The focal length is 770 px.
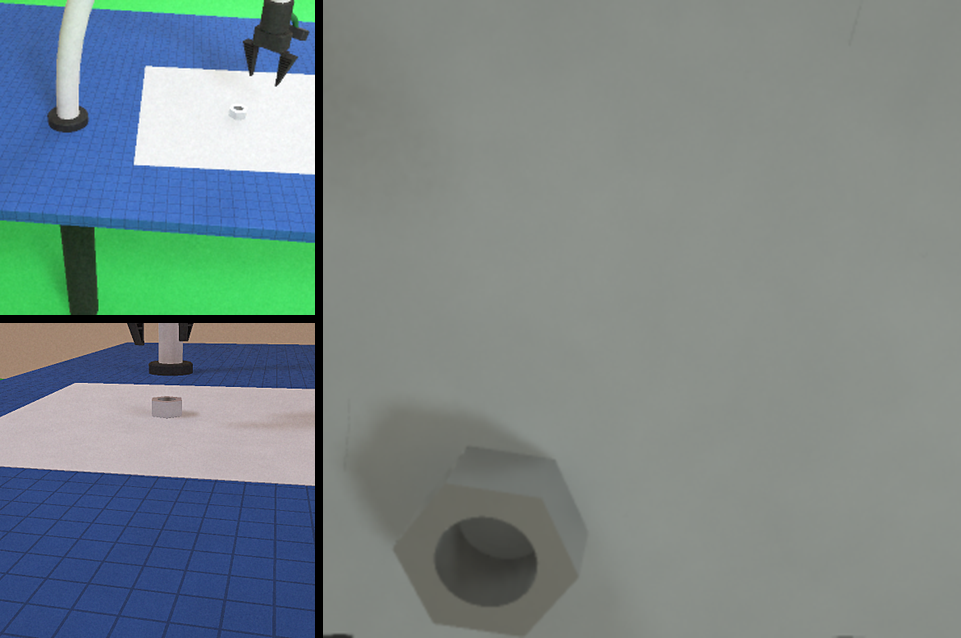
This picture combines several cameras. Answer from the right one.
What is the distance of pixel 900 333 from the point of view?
183 mm

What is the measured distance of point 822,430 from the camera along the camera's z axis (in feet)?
0.624

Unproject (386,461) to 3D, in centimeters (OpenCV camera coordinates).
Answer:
(-6.5, 3.7, 19.8)

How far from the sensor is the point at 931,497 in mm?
194

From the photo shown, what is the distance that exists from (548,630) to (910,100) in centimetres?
16.2

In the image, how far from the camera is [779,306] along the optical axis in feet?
0.597

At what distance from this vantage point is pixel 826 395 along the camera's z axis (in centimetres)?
18.8

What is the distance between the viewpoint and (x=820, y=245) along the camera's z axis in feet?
0.583

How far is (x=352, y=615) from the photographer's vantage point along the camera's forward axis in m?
0.211

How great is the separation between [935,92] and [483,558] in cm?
15.7

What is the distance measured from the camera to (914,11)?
0.164 metres

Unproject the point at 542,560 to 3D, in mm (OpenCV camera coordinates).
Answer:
(-23, 57, 180)

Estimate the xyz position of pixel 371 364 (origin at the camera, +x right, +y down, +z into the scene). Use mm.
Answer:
(-66, 11, 190)

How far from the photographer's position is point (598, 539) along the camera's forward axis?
20.1 cm

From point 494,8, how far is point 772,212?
0.075 meters

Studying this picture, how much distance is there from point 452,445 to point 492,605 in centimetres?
4.0
